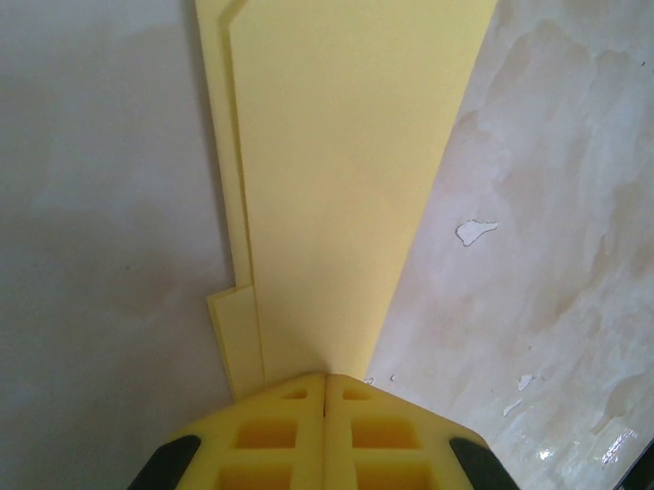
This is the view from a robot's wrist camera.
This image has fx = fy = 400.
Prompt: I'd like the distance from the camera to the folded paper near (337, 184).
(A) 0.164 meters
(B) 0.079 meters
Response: B

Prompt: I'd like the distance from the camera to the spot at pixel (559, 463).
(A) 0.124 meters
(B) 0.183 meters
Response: B

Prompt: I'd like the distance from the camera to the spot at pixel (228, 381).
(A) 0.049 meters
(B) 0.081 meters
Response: B

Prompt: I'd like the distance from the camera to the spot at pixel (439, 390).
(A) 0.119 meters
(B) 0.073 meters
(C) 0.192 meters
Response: A

